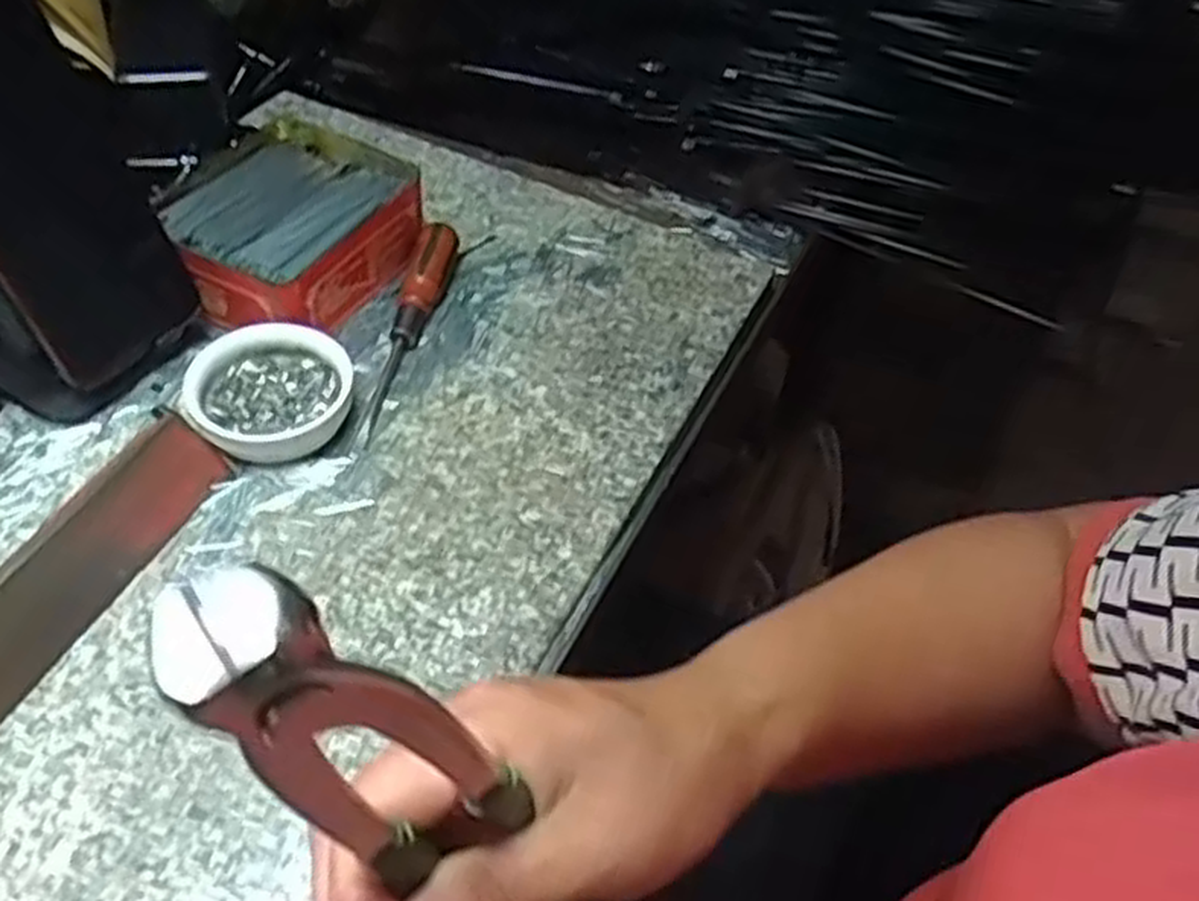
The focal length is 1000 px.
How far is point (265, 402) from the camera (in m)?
0.447
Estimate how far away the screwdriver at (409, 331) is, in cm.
50.1
